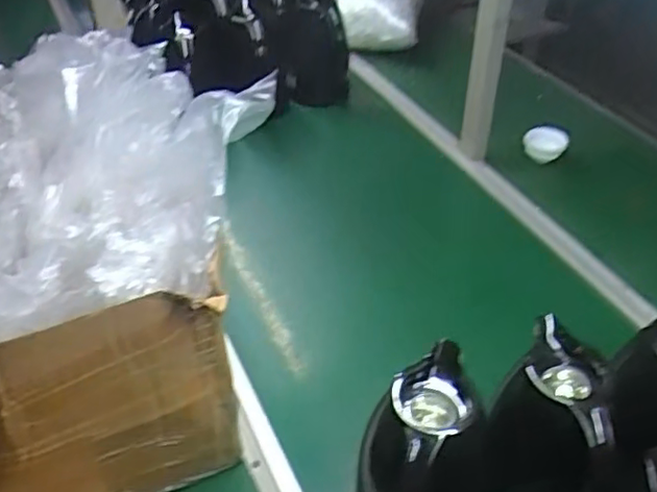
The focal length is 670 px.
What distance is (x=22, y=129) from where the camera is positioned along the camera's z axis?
61.6cm

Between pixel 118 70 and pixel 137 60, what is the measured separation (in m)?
0.038

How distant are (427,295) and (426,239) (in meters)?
0.105

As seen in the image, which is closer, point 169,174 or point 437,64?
point 169,174

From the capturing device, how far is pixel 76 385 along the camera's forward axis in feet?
1.818

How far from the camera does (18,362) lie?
20.21 inches

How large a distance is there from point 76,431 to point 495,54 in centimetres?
79.9

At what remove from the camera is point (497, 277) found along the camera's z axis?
1.109 meters

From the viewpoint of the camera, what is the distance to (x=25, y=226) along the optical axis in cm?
56.0

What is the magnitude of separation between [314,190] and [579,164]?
1.540ft

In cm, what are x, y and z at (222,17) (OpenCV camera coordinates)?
(-19.6, -42.5, 124.4)

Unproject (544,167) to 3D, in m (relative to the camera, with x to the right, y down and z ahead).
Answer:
(0.377, -0.137, 1.167)

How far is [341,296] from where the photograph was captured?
4.203 feet

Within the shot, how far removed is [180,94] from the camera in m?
0.638

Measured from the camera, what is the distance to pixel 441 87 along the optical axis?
1396 millimetres

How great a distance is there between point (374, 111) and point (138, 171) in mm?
769

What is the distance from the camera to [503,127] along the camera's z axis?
1180 millimetres

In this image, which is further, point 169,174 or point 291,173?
point 291,173

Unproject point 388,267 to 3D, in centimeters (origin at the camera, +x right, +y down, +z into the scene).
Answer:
(11.5, 4.1, 128.7)

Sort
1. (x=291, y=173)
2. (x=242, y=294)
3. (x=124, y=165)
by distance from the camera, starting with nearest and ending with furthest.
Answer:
(x=124, y=165), (x=242, y=294), (x=291, y=173)

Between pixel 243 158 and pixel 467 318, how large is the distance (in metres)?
0.475

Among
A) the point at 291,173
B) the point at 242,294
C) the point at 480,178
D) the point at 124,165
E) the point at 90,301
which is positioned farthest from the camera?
the point at 291,173
